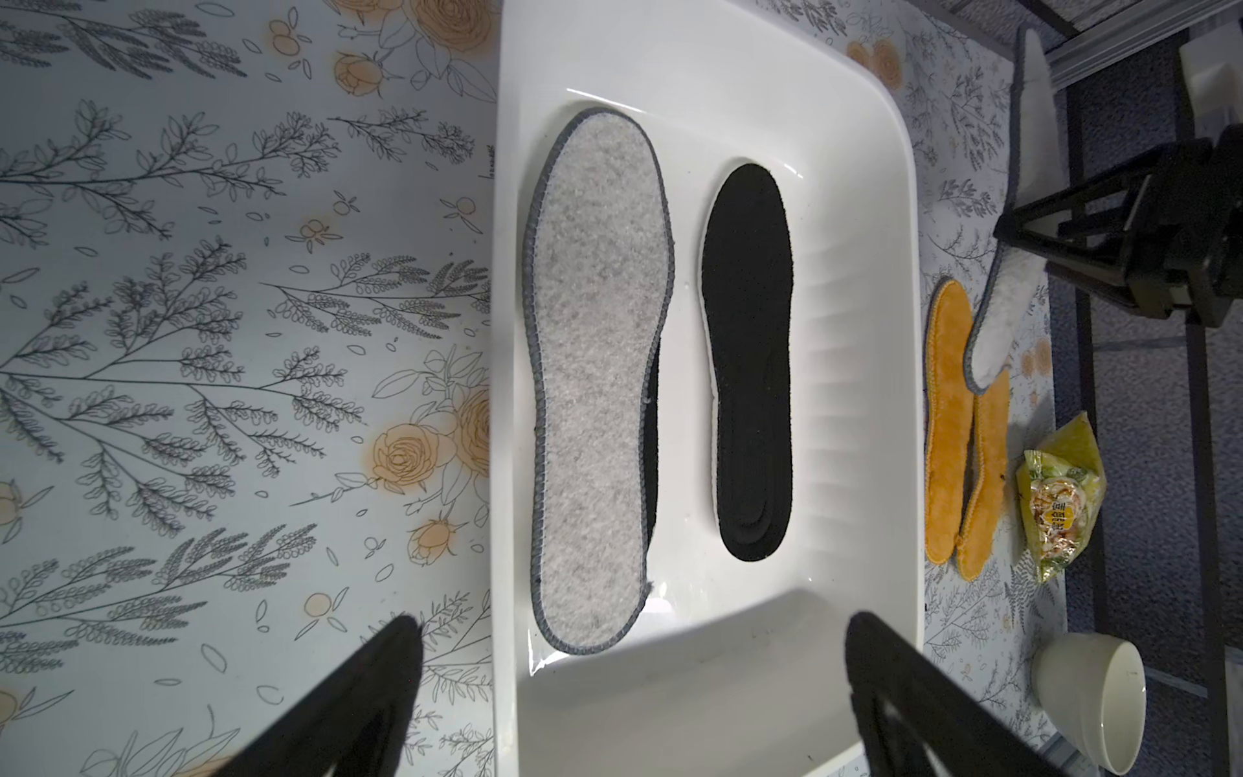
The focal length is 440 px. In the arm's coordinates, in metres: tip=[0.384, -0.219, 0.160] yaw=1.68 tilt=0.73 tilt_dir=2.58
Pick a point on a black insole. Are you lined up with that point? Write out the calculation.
Black insole: at (751, 362)
Spot straight below the gripper: (492, 516)
Error right in the picture ≈ 0.153 m
Error up in the picture ≈ 0.079 m
Picture right, in the arm's axes = (cos(yaw), sin(yaw)) = (cos(1.68), sin(1.68)) = (-0.109, 0.994)
Picture up, in the arm's axes = (-sin(yaw), cos(yaw)) = (-0.994, -0.109)
Move = error right · picture right + error up · picture up = 0.153 · (-0.109, 0.994) + 0.079 · (-0.994, -0.109) = (-0.095, 0.143) m
New position = tip + move = (0.384, -0.219) + (-0.095, 0.143) = (0.289, -0.076) m
Length of the move = √((-0.095)² + 0.143²) = 0.172 m
Lined up (within 0.02 m)? 0.172 ≥ 0.02, so no
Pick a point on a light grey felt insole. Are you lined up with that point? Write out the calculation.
Light grey felt insole: at (596, 375)
Spot straight below the gripper: (492, 516)
Error right in the picture ≈ 0.043 m
Error up in the picture ≈ 0.065 m
Picture right, in the arm's axes = (cos(yaw), sin(yaw)) = (cos(1.68), sin(1.68)) = (-0.109, 0.994)
Picture up, in the arm's axes = (-sin(yaw), cos(yaw)) = (-0.994, -0.109)
Move = error right · picture right + error up · picture up = 0.043 · (-0.109, 0.994) + 0.065 · (-0.994, -0.109) = (-0.069, 0.036) m
New position = tip + move = (0.384, -0.219) + (-0.069, 0.036) = (0.315, -0.183) m
Length of the move = √((-0.069)² + 0.036²) = 0.078 m
Lined up (within 0.02 m)? 0.078 ≥ 0.02, so no
